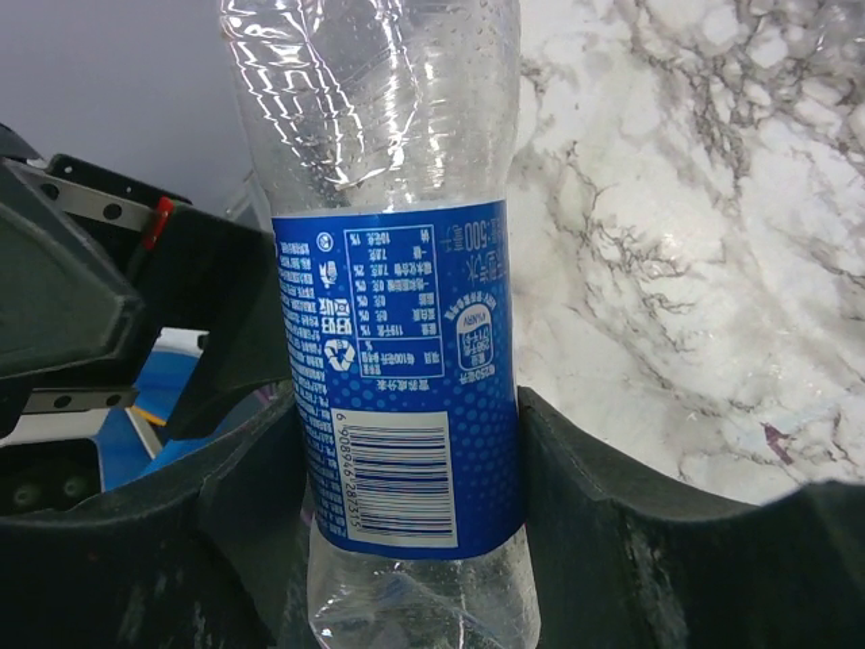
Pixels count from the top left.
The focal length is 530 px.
In the image, should the bottle at (380, 102) move up or down to reach the blue label at (398, 298)? Answer in JSON. -> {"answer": "down"}
In the robot's view, is the blue label at (398, 298) narrower than 100 millimeters? Answer in JSON. -> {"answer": true}
